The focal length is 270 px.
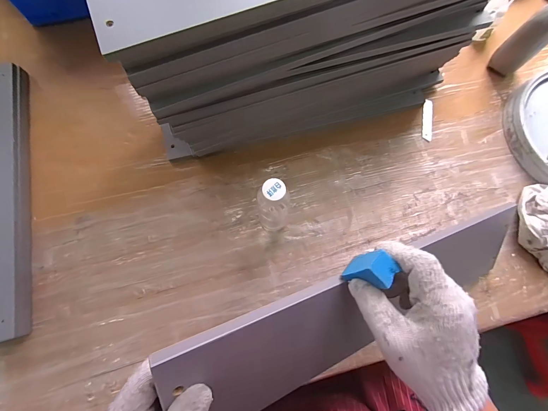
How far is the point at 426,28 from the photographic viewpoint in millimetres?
485

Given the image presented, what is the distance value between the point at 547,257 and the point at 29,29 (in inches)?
48.32

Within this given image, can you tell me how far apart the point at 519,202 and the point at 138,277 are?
2.453ft

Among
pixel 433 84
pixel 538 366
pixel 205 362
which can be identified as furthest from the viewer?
pixel 538 366

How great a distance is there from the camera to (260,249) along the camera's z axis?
0.52 meters

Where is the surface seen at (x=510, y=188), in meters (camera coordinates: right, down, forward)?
(0.485, -0.035, 0.556)

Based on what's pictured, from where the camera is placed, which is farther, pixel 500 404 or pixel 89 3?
pixel 500 404

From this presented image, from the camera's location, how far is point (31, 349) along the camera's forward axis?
47.2 cm

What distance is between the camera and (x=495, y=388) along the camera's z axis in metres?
1.30

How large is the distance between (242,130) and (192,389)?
44.9cm

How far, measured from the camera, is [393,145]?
1.903ft

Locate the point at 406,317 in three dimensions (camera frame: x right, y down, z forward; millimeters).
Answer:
(112, 95, 228)

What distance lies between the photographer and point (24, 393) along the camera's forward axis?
455 mm

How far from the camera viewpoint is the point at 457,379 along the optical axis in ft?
0.69

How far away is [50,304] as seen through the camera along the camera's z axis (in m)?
0.49

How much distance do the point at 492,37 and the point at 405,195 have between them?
1.507 feet

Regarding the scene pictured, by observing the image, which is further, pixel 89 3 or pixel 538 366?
pixel 538 366

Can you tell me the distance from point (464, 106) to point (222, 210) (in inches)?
22.73

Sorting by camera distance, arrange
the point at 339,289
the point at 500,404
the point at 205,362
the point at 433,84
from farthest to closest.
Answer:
the point at 500,404
the point at 433,84
the point at 339,289
the point at 205,362

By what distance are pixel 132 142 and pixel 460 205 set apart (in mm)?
693

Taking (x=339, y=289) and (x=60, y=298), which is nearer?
(x=339, y=289)

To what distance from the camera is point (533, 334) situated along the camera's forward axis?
1098mm

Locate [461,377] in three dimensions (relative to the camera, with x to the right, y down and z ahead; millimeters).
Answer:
(147, 135, 212)
